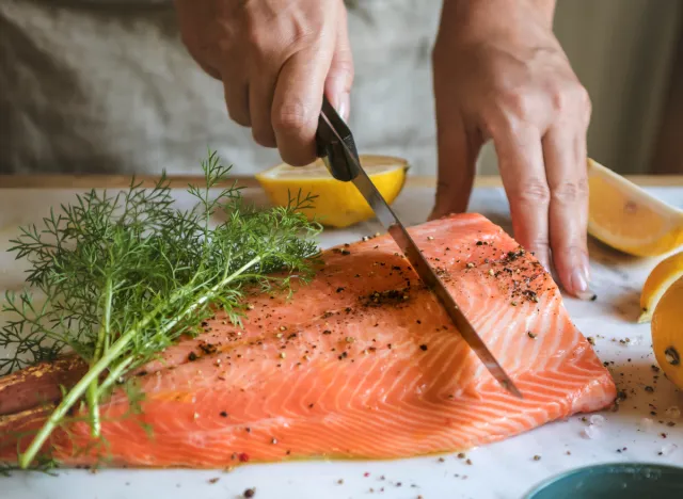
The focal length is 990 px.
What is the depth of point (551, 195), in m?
0.53
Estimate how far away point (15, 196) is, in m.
0.61
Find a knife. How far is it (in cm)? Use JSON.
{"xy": [352, 172], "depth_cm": 47.5}
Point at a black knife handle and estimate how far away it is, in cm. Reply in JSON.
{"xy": [334, 145], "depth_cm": 47.9}
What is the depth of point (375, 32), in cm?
69.0
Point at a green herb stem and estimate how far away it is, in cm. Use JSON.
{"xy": [109, 359], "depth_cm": 38.3}
